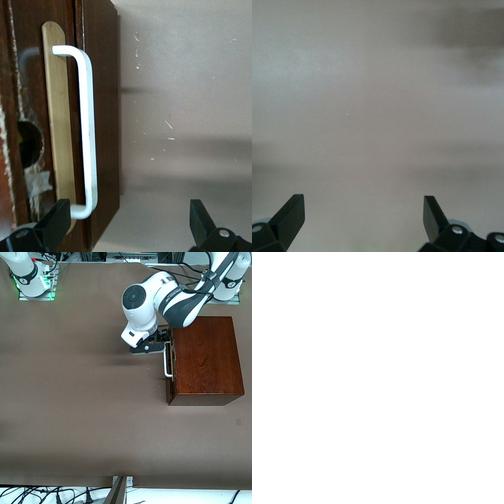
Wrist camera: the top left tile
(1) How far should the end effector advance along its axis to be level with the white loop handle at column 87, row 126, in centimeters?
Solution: ~2.5 centimeters.
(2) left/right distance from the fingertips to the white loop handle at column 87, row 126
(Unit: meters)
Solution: 0.039 meters left.
